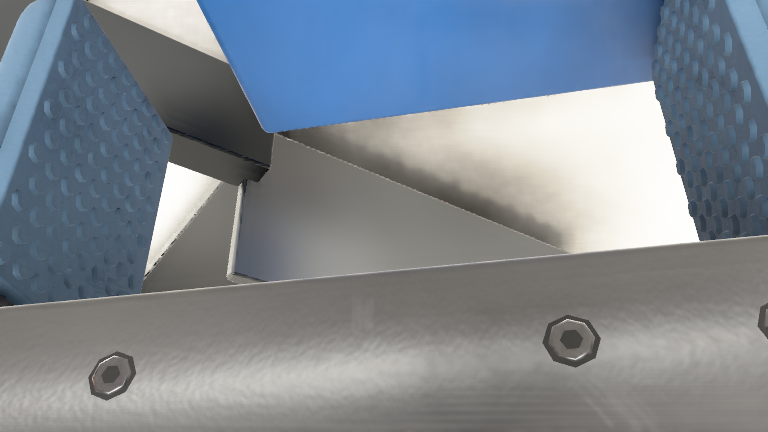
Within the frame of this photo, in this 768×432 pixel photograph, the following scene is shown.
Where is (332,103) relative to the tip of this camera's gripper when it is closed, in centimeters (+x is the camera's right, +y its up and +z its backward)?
(-1.0, -0.9, -1.8)

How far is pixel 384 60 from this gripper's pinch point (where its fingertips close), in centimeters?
0.9

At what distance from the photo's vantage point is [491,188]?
229 millimetres

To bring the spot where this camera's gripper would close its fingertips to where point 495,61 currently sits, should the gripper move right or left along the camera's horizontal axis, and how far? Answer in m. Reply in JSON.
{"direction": "right", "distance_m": 0.021}

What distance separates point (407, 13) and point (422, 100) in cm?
2.2

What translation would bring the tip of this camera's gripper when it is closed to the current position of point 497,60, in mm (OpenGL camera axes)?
(22, -3, -8)

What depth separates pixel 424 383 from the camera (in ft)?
0.207

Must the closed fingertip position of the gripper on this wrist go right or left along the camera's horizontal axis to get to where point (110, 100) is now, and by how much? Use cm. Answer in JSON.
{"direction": "left", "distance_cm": 4.8}

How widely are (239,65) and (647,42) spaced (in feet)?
0.249

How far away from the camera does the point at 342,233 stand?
0.187 meters

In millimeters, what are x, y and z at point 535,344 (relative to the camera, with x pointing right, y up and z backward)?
(13, -11, -63)

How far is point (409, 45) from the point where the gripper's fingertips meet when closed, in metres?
0.007

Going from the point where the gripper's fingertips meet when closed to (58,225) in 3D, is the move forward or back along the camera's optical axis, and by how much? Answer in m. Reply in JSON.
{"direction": "back", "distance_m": 0.021}

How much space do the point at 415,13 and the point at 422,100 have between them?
0.022 m

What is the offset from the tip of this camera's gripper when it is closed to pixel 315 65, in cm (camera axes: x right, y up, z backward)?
(-1.3, -0.3, -0.9)

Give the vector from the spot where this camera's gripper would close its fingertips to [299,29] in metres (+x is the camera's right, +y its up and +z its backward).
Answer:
(-0.015, 0.002, -0.002)

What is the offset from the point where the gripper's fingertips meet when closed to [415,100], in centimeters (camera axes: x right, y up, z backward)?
(0.7, -0.9, -1.7)

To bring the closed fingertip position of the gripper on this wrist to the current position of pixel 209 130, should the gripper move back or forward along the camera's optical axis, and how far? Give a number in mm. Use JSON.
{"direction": "forward", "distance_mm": 42}

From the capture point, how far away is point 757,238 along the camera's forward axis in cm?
6.5

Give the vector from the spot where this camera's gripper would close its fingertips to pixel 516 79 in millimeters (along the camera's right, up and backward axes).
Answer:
(26, -5, -13)
